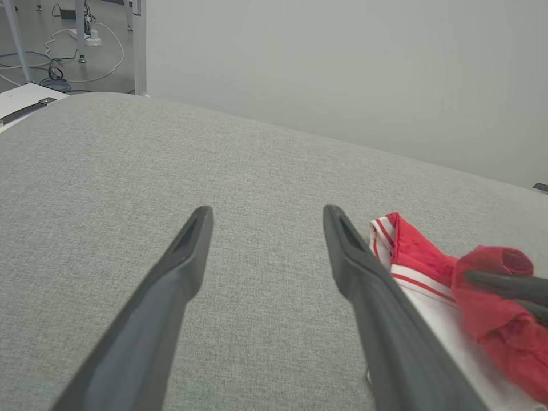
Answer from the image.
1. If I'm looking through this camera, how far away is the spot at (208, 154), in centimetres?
34.8 cm
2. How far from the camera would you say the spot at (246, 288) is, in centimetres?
23.2 cm
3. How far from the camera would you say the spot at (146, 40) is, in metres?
0.607 m
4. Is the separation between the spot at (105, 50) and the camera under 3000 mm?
yes
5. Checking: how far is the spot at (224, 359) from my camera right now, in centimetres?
19.5 cm
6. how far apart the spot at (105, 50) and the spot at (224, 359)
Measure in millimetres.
1902 mm
